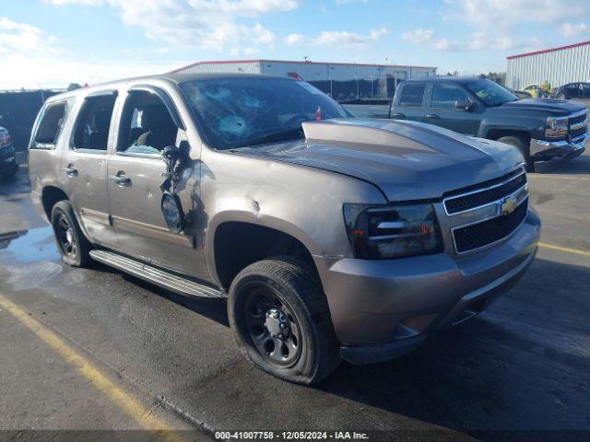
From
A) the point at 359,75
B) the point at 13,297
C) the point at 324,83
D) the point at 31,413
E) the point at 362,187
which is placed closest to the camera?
the point at 362,187

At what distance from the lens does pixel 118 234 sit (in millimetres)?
4309

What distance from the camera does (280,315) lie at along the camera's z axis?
2996mm

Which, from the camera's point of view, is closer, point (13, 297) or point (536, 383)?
point (536, 383)

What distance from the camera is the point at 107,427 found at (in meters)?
2.79

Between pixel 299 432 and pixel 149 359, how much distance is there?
1354mm

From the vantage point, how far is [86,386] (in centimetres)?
321

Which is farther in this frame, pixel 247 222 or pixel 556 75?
pixel 556 75

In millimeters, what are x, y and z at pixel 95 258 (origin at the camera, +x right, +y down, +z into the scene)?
(-1966, 368, 4805)

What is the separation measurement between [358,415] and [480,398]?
0.73m

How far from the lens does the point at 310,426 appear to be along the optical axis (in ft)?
8.80

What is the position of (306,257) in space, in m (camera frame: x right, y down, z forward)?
(0.07, 0.24, 3.16)

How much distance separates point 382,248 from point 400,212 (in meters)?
0.21

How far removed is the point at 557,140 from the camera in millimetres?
8883

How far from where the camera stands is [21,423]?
287 cm

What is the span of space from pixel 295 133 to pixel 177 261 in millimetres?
1350

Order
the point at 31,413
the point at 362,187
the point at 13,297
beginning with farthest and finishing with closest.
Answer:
the point at 13,297
the point at 31,413
the point at 362,187

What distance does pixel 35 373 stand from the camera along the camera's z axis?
340 centimetres

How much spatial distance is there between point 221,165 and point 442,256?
4.91 feet

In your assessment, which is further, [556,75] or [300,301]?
[556,75]

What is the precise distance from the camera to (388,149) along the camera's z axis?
310 centimetres

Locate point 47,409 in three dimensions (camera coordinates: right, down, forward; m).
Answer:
(-1.51, 1.15, 2.98)

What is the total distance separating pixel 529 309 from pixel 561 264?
1.19 metres
